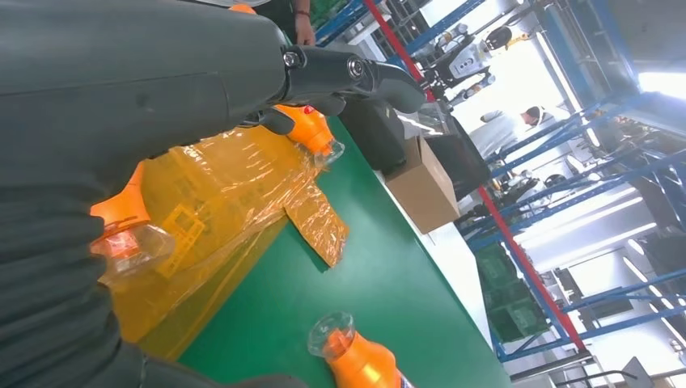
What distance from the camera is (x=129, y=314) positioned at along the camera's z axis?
0.856 feet

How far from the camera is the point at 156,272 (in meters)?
0.30
